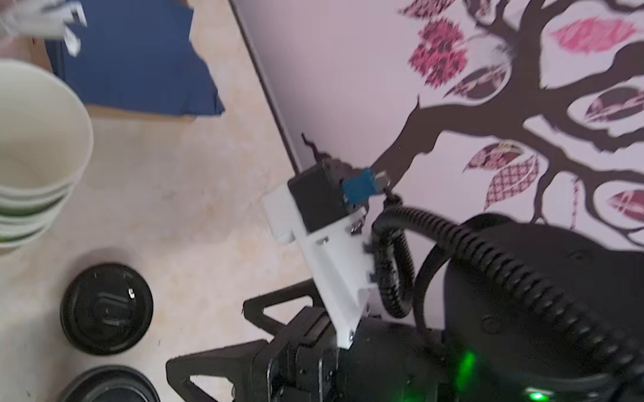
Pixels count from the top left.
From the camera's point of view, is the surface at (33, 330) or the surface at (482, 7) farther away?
the surface at (482, 7)
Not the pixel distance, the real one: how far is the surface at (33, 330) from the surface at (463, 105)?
24.1 in
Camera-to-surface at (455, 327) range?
5.9 in
